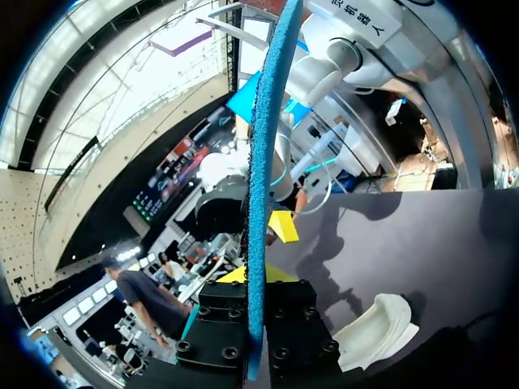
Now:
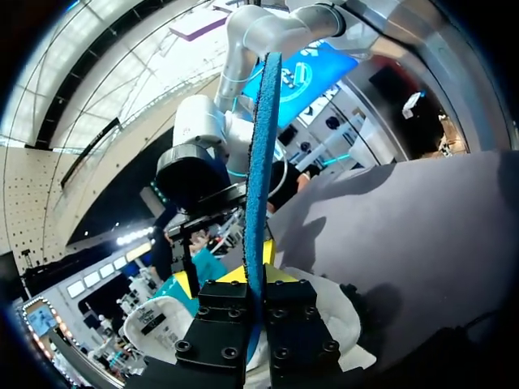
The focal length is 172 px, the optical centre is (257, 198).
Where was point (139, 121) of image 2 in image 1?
[117, 139]
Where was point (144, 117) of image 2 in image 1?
[123, 134]
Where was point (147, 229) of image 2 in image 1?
[134, 249]
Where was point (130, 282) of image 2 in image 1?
[125, 305]
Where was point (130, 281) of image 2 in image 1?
[124, 305]
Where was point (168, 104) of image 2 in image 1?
[145, 120]
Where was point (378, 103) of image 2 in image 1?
[361, 111]
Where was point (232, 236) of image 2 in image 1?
[228, 253]
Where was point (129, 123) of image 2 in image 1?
[107, 142]
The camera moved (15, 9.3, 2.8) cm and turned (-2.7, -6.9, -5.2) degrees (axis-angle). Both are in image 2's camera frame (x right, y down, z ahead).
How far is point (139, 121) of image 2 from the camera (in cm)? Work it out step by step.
Same point in image 1: (117, 139)
Lens distortion: too large to triangulate
Estimated depth: about 452.0 cm
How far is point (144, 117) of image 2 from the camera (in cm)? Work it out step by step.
Same point in image 1: (123, 134)
Lens distortion: too large to triangulate
Estimated depth: about 454.3 cm
